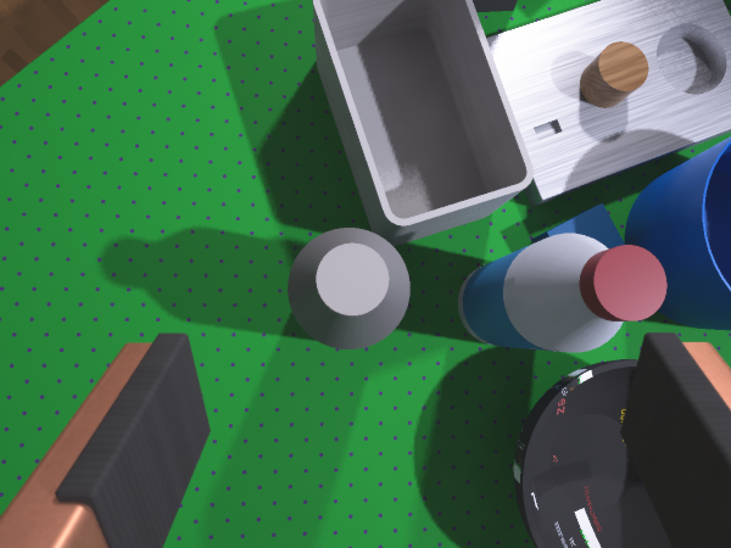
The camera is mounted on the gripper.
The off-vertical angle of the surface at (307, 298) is 29°.
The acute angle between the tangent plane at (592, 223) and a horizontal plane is 0°.
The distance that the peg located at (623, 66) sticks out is 1 inch.
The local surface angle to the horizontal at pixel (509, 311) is 90°.
